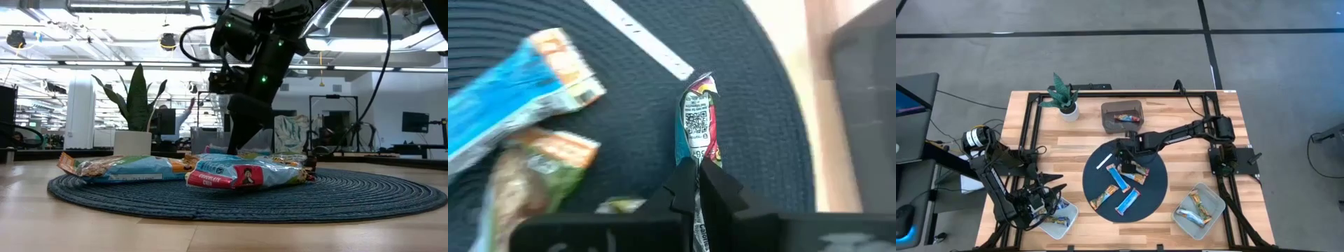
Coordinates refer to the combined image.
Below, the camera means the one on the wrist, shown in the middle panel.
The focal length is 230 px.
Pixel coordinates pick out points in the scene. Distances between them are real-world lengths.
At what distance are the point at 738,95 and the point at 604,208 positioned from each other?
101 mm

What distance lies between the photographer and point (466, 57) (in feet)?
0.386

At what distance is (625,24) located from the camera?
0.439 ft

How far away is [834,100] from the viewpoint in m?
0.159

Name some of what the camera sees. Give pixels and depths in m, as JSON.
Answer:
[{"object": "thin white stick", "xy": [638, 35], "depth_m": 0.135}]

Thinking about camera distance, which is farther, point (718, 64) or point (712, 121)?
point (718, 64)

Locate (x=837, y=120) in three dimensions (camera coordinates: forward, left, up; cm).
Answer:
(15.8, -11.5, 0.5)

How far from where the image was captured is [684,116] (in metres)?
0.106

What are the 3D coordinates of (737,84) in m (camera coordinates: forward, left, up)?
(0.144, -0.041, 0.027)

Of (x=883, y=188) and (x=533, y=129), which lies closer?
(x=533, y=129)

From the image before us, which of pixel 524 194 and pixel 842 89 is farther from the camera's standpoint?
pixel 842 89

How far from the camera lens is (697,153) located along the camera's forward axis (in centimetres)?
10.2

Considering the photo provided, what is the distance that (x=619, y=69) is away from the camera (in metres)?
0.131

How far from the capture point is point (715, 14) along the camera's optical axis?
0.145m

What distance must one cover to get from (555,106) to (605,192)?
2.02 inches

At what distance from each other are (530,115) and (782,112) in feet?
0.469

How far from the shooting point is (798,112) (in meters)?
0.150

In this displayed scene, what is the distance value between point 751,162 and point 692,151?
5.7cm
